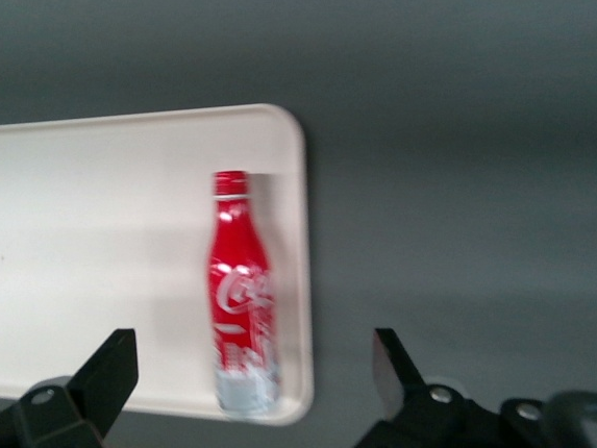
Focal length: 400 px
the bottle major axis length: 20 cm.
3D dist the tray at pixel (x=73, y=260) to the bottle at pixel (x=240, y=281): 18 cm.
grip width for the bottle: 5 cm.
